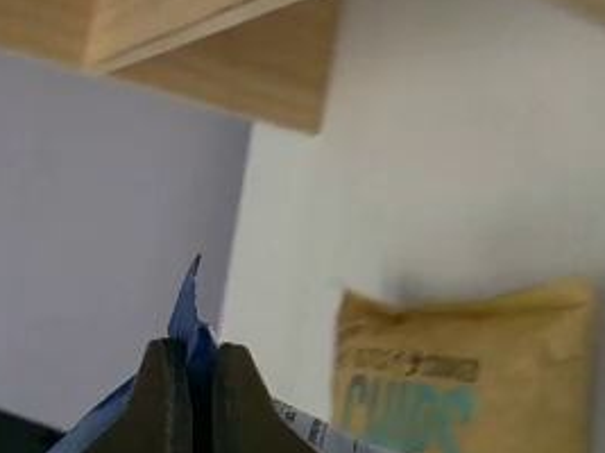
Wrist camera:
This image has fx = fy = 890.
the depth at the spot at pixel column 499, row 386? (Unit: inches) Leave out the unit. 18.1
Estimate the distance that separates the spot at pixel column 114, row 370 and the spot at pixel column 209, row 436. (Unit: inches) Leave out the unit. 30.0
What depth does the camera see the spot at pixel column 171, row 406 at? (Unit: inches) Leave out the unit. 4.3
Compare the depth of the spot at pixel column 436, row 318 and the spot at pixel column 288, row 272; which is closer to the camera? spot at pixel column 436, row 318
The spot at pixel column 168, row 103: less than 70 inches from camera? Yep.
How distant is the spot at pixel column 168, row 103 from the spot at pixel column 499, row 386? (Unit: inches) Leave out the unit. 20.1
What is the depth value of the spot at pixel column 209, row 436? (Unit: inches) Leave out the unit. 4.2
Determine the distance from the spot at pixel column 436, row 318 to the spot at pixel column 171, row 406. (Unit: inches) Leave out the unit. 16.4
